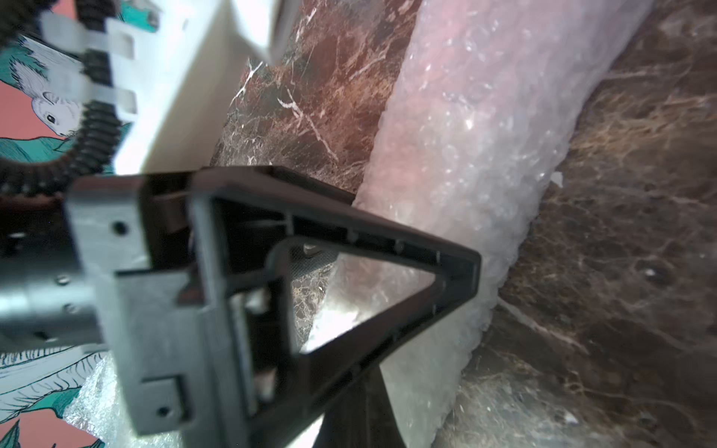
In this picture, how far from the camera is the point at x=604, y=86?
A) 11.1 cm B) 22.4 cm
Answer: A
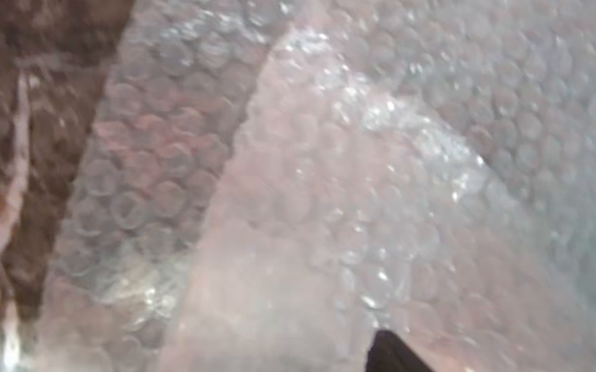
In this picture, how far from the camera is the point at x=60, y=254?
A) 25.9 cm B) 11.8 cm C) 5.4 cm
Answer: B
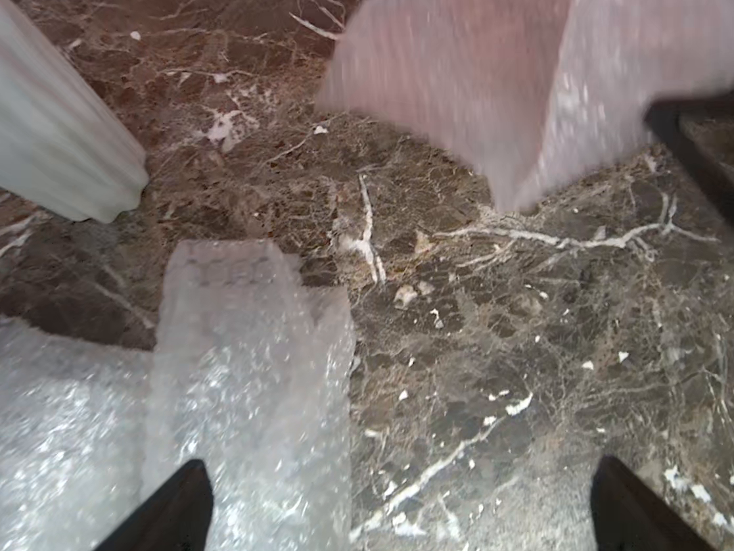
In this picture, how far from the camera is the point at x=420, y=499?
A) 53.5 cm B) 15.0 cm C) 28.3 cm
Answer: C
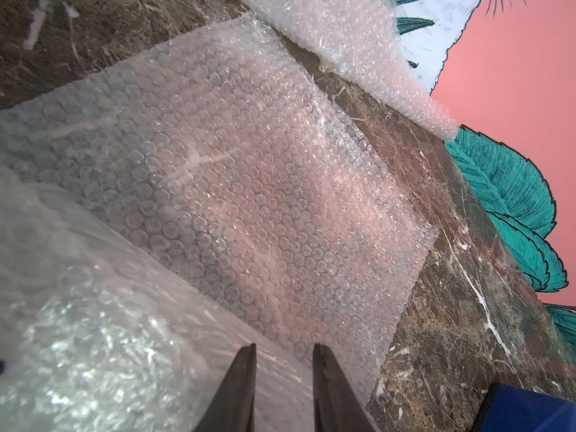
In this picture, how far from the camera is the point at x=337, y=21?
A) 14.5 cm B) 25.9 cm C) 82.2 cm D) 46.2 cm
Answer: B
